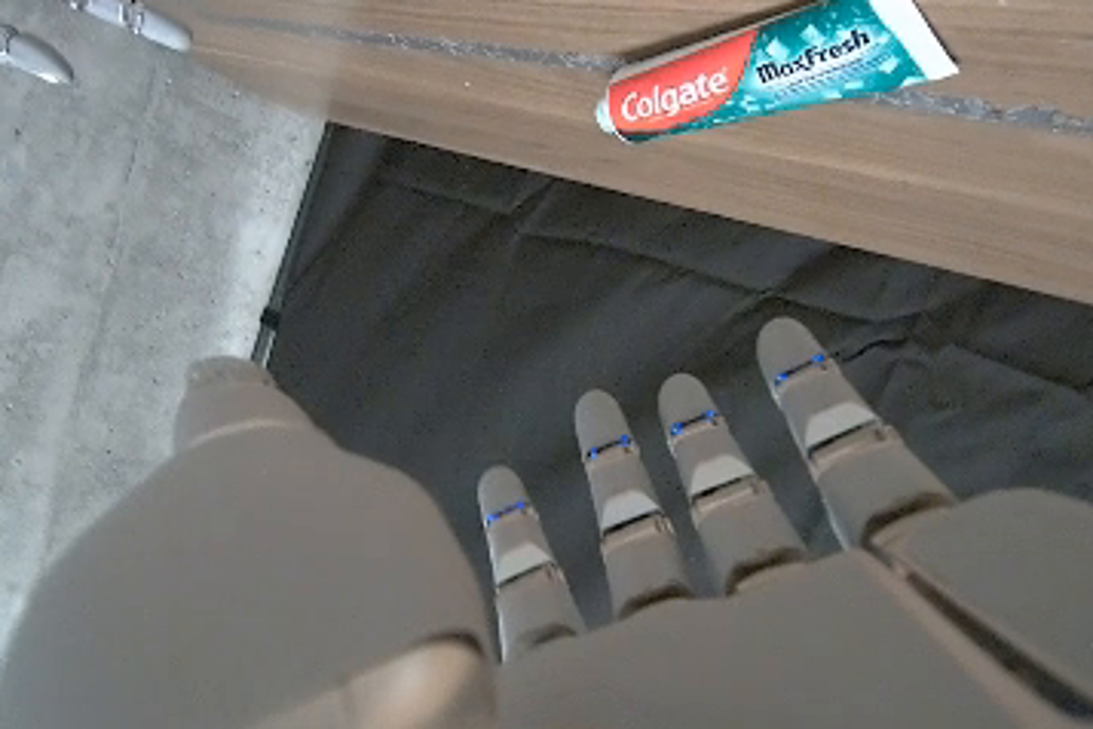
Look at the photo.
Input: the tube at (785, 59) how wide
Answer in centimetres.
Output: ~4.0 centimetres
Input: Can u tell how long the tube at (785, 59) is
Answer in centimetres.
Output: ~16.0 centimetres
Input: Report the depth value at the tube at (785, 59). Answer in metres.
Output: ~0.285 metres
